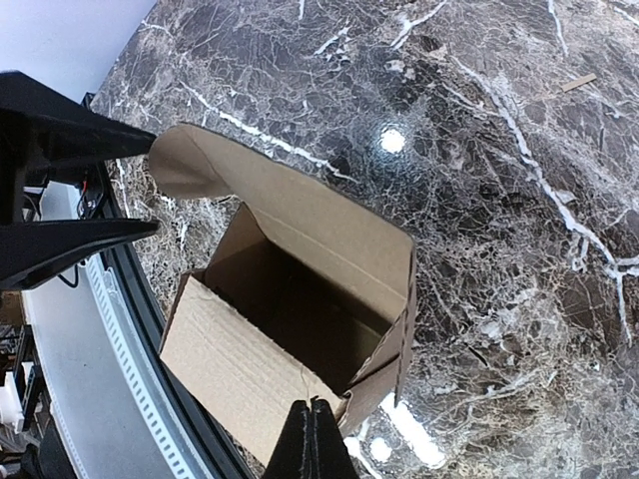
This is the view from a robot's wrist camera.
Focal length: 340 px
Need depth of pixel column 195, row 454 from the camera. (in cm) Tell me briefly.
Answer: Close to 30.1 cm.
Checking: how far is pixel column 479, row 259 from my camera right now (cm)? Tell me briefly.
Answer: 19.7 cm.
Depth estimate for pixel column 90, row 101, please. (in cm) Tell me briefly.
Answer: 55.2 cm or so.
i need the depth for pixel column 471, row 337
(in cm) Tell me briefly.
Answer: It's roughly 19.4 cm from the lens.
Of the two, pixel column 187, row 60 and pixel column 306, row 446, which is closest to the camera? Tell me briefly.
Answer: Pixel column 306, row 446 is nearer.
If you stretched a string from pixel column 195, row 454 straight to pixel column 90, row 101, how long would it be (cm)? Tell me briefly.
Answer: I'd say 65.1 cm.
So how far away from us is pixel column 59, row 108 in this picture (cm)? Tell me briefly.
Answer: Close to 10.6 cm.
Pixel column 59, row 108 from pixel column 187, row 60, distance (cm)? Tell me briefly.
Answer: It's about 32.6 cm.
